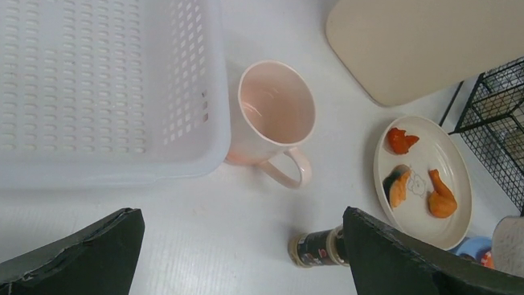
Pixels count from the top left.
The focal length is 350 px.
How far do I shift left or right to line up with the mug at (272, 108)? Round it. Best guess: 3 cm right.
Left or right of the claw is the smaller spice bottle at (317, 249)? Easy: right.
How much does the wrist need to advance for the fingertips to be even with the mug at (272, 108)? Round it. 22 cm along the approach axis.
